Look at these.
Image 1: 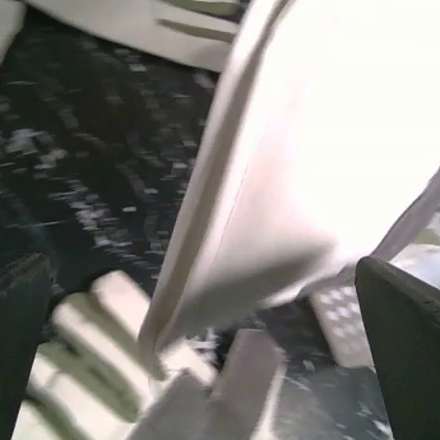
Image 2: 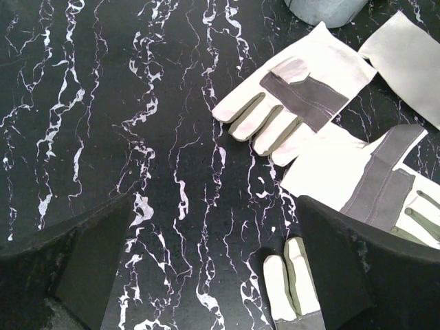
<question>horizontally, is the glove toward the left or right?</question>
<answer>right</answer>
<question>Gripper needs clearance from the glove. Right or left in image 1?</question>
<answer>right</answer>
